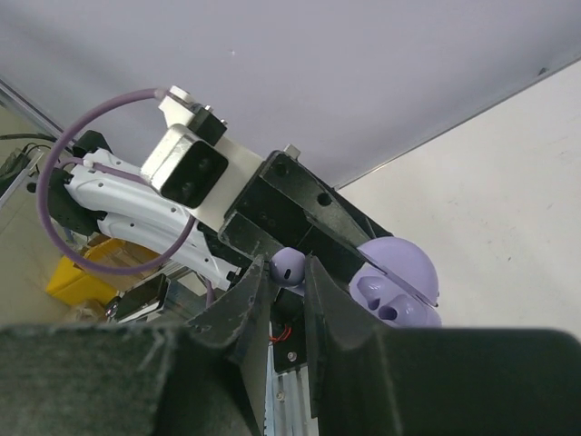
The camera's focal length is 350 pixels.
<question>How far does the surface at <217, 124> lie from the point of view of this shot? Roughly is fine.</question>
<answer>roughly 22 centimetres</answer>
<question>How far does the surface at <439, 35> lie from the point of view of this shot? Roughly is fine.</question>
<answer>roughly 62 centimetres</answer>
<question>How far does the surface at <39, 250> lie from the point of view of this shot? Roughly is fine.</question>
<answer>roughly 243 centimetres</answer>
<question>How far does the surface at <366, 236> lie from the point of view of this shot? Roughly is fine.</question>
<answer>roughly 20 centimetres</answer>
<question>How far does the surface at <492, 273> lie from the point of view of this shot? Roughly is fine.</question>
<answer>roughly 44 centimetres</answer>
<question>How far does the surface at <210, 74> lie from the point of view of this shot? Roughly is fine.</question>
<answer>roughly 62 centimetres</answer>
